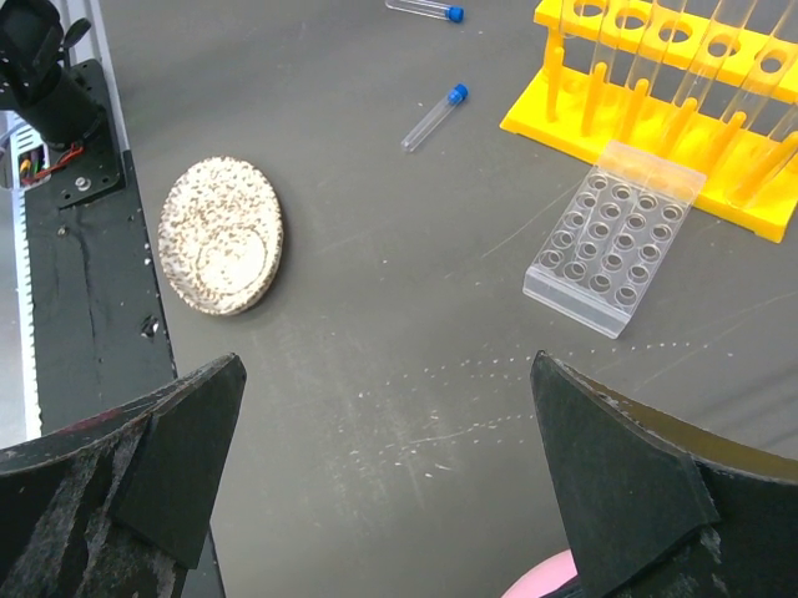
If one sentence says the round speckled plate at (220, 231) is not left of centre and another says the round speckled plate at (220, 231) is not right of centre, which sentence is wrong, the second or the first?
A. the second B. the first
B. the first

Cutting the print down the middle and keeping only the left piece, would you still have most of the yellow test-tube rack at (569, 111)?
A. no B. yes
A. no

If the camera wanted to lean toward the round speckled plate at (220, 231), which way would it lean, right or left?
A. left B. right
A. left

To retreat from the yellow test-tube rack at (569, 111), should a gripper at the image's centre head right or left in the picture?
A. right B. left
B. left

